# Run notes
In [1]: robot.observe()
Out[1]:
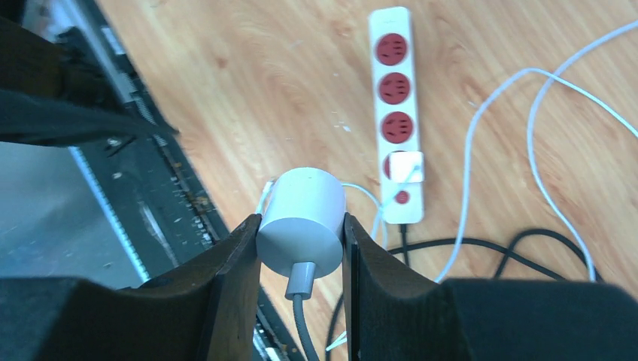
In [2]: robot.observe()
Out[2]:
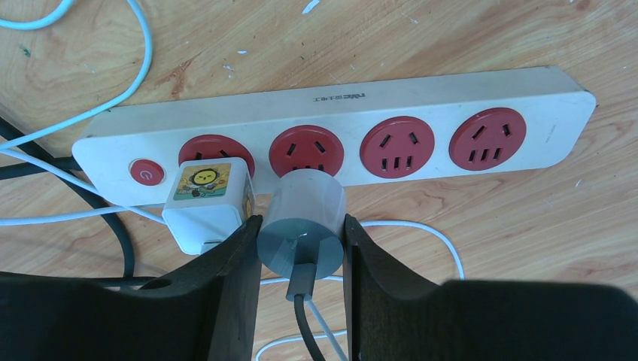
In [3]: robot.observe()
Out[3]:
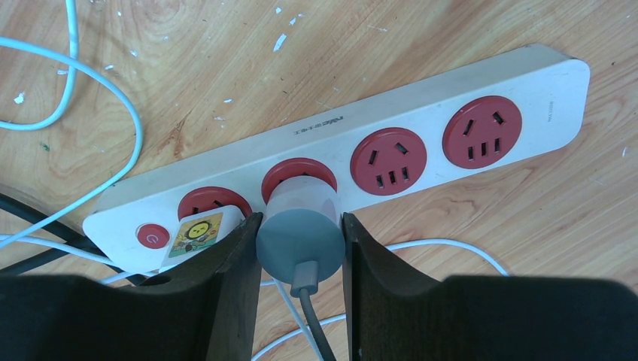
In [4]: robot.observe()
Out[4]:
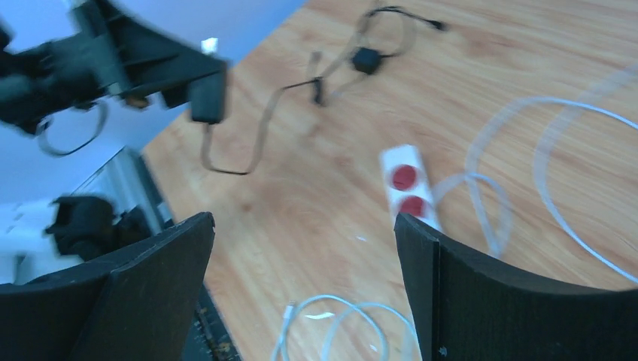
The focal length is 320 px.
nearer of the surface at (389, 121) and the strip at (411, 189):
strip at (411, 189)
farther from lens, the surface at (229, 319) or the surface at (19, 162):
surface at (19, 162)
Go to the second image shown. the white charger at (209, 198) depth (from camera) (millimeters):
131
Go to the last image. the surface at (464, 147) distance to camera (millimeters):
421
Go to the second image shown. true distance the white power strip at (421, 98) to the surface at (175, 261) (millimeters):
222
